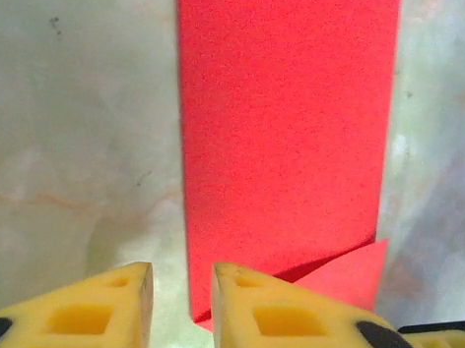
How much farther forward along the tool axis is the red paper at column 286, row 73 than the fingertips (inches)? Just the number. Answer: 2.0
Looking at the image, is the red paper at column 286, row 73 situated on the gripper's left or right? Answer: right
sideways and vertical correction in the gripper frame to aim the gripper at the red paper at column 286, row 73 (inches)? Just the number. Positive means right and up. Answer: 1.3, 1.2
